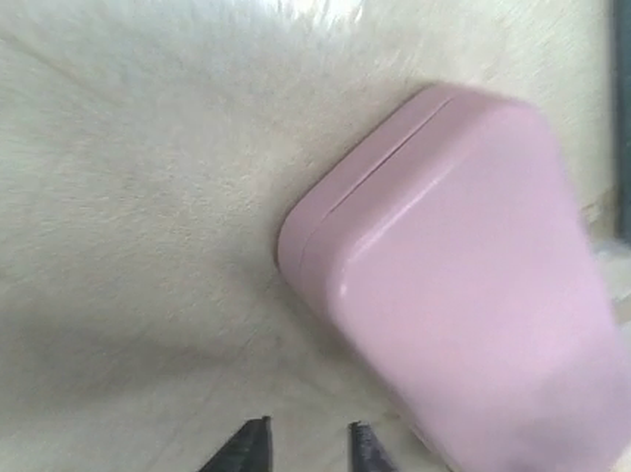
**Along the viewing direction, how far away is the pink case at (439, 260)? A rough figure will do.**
15cm

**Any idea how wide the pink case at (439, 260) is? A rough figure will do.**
7cm

